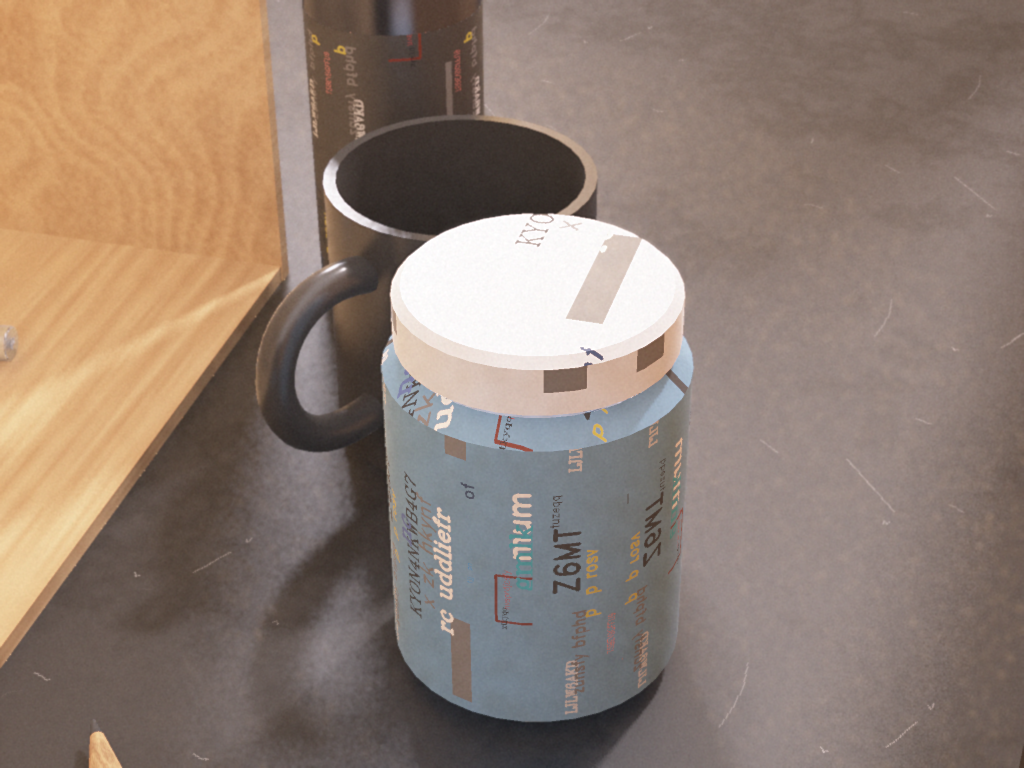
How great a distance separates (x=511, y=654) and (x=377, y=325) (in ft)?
0.360

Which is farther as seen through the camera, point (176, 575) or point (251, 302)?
point (251, 302)

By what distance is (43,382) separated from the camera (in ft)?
1.746

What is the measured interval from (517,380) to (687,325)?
0.673ft

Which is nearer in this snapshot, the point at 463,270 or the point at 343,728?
the point at 463,270

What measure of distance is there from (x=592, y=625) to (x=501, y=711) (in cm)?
3.2

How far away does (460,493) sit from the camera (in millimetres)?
385

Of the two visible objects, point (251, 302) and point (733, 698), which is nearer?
point (733, 698)

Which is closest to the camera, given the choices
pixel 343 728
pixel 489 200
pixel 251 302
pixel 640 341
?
pixel 640 341

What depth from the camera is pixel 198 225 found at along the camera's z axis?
0.586 metres

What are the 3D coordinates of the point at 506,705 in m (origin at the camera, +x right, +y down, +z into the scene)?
(-0.001, 0.072, 0.414)

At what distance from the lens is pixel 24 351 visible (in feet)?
1.790

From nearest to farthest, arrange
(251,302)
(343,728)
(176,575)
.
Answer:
(343,728), (176,575), (251,302)

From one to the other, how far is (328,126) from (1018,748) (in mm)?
259

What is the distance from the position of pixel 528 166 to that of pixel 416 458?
149mm

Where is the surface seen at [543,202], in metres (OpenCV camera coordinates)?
(0.009, -0.051, 0.518)

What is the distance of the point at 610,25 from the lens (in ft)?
2.480

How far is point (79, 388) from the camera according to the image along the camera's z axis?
0.529 m

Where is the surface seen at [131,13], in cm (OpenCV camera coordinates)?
(-11.3, -11.0, 55.0)

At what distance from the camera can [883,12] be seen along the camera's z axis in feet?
2.511

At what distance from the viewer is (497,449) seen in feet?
1.230

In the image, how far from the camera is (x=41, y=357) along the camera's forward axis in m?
0.543

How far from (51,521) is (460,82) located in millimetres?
169
